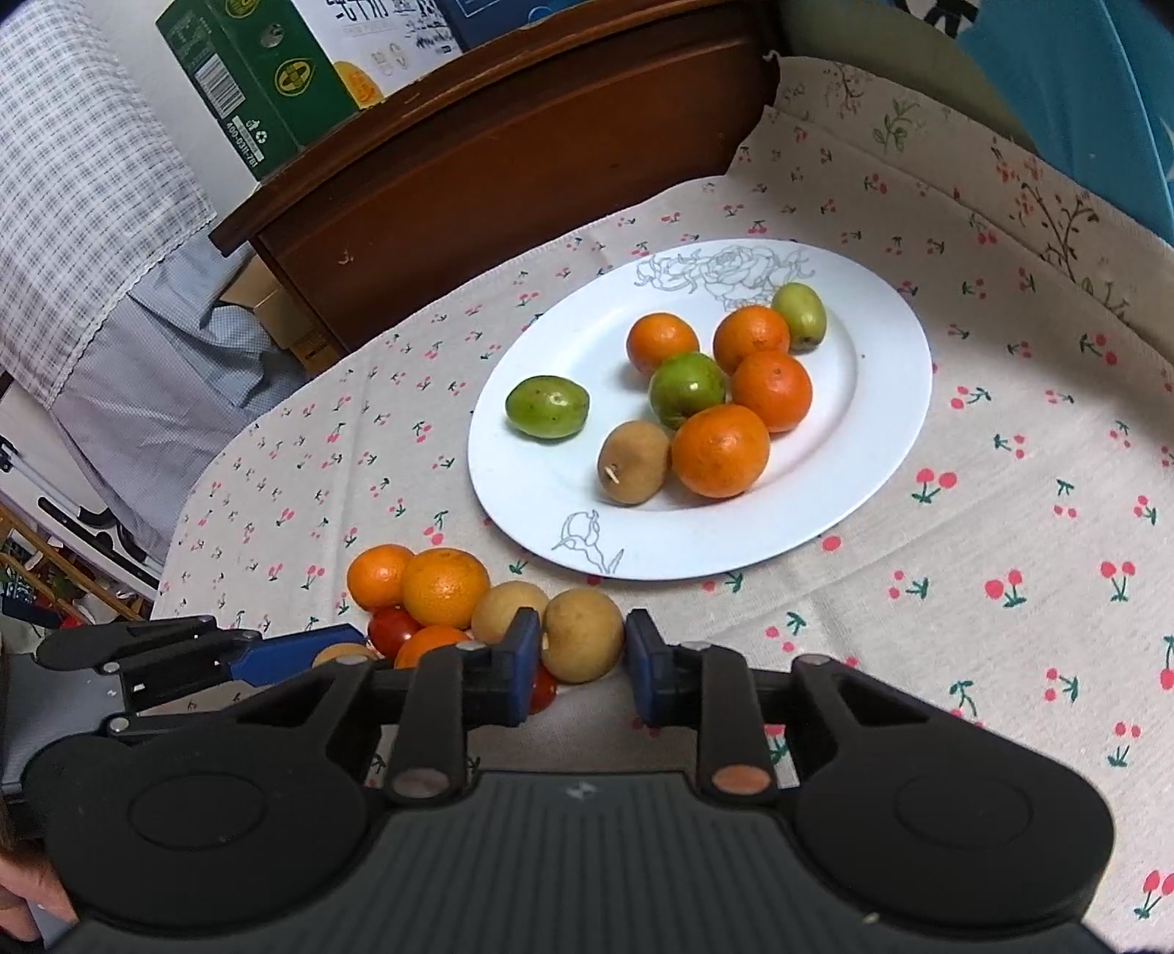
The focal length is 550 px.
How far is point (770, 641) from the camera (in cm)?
15.1
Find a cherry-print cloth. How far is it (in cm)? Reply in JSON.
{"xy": [1004, 577], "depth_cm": 12.6}
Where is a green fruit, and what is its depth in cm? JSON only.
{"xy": [548, 405], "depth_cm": 22.5}
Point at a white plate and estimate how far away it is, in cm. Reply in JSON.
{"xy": [870, 372], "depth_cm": 18.5}
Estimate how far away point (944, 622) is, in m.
0.128
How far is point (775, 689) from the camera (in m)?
0.090
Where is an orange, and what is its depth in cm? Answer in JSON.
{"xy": [723, 445], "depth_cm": 16.9}
